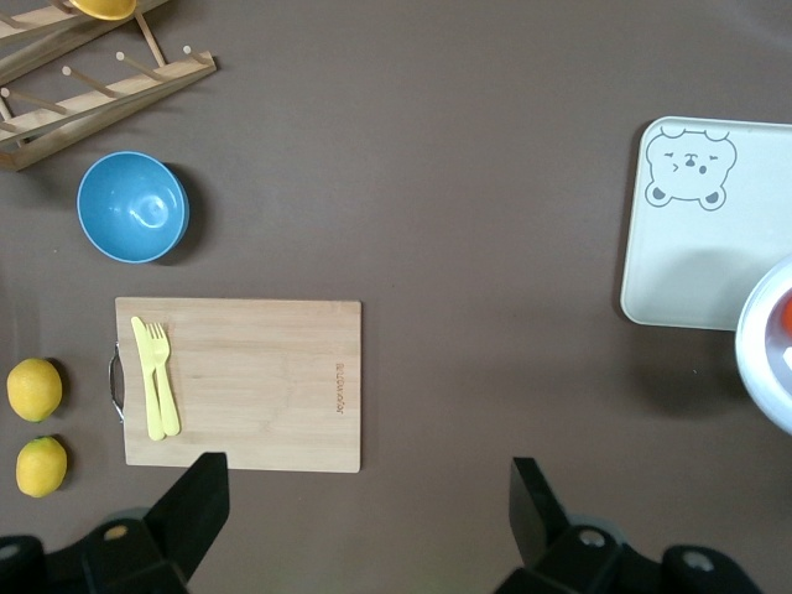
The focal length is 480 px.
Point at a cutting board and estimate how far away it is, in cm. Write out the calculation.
Position in the image: (265, 370)
Endpoints: (123, 382), (359, 387)
Size in pixels = sqrt((359 - 123)^2 + (387 - 382)^2) = 236 px
Real size ≈ 32.3 cm
Depth = focal length * real size / size in pixels = 480 * 32.3 / 236 = 65.7 cm
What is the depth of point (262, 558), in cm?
69.0
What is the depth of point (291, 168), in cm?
62.4
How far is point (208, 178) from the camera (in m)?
0.627
